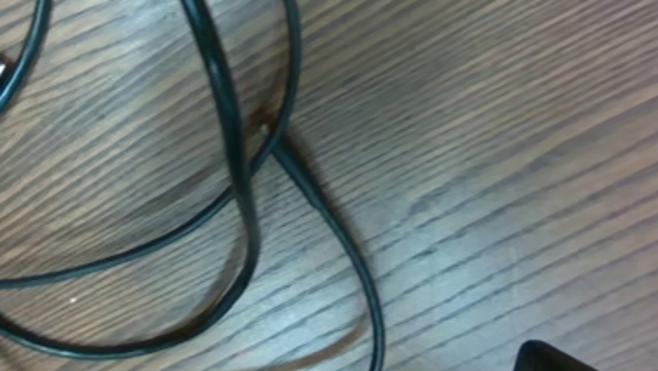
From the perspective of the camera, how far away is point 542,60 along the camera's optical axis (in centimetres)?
20.6

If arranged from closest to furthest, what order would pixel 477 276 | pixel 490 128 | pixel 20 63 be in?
pixel 20 63 < pixel 490 128 < pixel 477 276

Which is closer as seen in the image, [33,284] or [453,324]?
[33,284]

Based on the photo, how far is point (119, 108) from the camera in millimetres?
196

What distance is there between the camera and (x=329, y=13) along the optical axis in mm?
192

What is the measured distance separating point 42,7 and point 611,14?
19.2 cm

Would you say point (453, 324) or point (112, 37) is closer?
point (112, 37)

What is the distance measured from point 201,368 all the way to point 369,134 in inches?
4.89

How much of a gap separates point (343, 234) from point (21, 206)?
126 mm

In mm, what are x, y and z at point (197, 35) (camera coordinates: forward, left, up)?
(188, 45, 52)

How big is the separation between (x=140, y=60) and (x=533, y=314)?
18.5 cm

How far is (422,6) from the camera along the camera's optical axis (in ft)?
0.638

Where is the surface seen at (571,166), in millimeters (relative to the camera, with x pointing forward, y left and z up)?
(223, -87, 7)

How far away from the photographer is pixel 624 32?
20.5 cm

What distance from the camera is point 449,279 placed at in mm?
236

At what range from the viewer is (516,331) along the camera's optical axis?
0.249 meters

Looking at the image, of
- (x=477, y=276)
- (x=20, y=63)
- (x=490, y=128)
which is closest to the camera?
(x=20, y=63)

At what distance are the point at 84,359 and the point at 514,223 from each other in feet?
0.607

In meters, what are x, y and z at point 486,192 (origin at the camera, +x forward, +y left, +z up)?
(0.223, -0.058, -0.002)

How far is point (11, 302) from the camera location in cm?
22.1

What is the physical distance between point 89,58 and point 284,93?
0.070 m

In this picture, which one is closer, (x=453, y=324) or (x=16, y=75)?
(x=16, y=75)

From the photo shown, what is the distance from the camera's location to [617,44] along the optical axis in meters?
0.207
